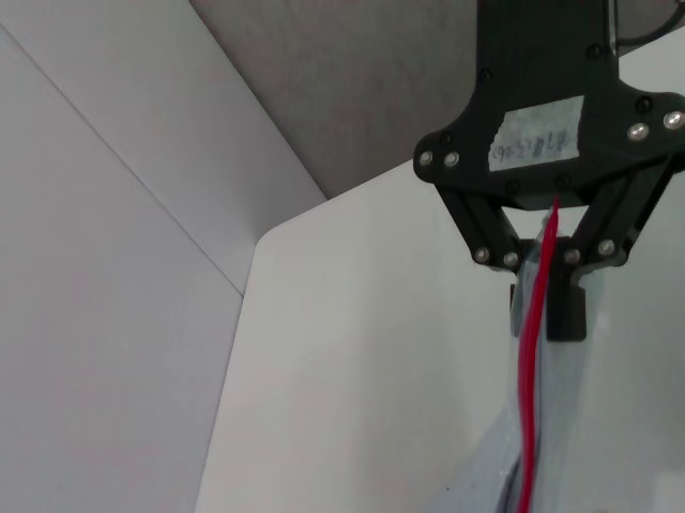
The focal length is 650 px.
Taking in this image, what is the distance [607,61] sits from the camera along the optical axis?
0.194 metres

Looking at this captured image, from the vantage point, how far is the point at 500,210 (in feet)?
0.714

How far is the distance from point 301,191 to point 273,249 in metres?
0.254

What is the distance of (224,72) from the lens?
945 mm

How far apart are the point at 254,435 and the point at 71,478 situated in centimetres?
16.1

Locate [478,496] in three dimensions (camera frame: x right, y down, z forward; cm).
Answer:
(8.6, 14.2, 39.4)

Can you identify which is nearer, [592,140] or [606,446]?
[592,140]

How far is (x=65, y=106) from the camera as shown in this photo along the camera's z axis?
0.599 m

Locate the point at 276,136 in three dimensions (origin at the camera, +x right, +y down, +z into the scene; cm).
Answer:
(-9.2, -19.3, 102.1)

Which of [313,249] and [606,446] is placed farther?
[313,249]

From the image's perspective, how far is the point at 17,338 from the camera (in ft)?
1.471

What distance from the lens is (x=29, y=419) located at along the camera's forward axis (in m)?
0.430

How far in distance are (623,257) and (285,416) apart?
1.332ft

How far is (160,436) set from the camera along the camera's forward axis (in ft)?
1.742

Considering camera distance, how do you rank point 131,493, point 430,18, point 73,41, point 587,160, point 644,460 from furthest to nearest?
point 430,18
point 73,41
point 131,493
point 644,460
point 587,160

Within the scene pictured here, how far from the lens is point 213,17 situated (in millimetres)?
948

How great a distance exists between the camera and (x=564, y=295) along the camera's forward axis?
19.3cm

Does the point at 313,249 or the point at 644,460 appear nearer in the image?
the point at 644,460

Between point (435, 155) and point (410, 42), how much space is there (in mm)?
767

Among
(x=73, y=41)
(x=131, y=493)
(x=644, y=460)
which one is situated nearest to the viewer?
(x=644, y=460)

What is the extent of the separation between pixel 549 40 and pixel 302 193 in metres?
0.822

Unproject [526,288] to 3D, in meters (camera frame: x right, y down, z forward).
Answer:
(0.056, 0.009, 0.193)

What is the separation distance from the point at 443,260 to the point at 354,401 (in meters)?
0.150
